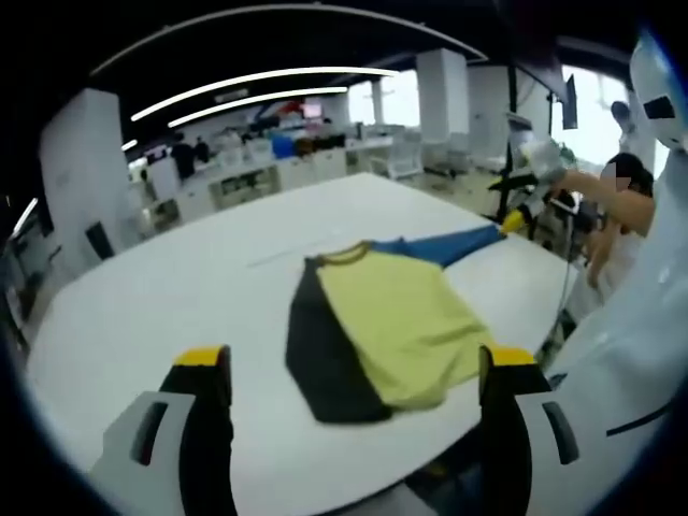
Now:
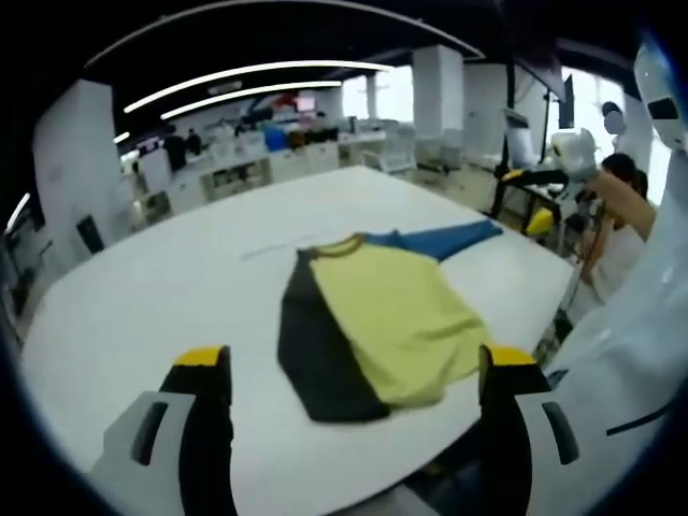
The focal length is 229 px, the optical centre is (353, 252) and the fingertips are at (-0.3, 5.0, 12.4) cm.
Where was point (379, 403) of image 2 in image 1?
[382, 405]
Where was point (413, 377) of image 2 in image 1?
[415, 380]
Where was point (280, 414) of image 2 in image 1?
[286, 415]
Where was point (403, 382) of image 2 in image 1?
[405, 384]
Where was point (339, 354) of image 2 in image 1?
[344, 358]
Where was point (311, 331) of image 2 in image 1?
[317, 336]
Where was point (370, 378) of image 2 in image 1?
[373, 381]
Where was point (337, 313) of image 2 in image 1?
[342, 318]
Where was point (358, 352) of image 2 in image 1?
[362, 356]
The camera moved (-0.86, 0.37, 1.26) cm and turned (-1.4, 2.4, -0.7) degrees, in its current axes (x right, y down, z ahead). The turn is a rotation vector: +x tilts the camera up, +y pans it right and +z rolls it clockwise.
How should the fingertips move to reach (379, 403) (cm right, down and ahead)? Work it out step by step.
Same point in image 1: (382, 405)
Lens distortion: too large to triangulate
Depth ≈ 23.5 cm
Right of the camera ≈ 3.2 cm
Down from the camera ≈ 18.5 cm
From the fingertips = (right, down, depth) - fingertips = (3.2, 18.5, 23.5) - (-0.3, 5.0, 12.4) = (3.5, 13.5, 11.1) cm
Would the fingertips close on that exact spot? no
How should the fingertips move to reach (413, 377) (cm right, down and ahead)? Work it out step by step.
Same point in image 1: (415, 380)
Lens distortion: large, but it mostly cancels out here
Without the rotation = (415, 380) rotated by (1.4, -2.4, 0.7) degrees = (403, 372)
Parallax in x = 403 - 413 = -10 px
Pixels from centre = 403 - 353 = 50 px
Depth = (focal length · move right - pixels from centre · move ahead) / parallax = (229 · (-0.86) - 50 · 1.26) / (-10) = (-196.94 - 63) / (-10) = -259.94 / (-10) = 26.0 cm
Right of the camera ≈ 7.8 cm
Down from the camera ≈ 16.4 cm
From the fingertips = (right, down, depth) - fingertips = (7.8, 16.4, 26.0) - (-0.3, 5.0, 12.4) = (8.1, 11.4, 13.6) cm
Would the fingertips close on that exact spot? no
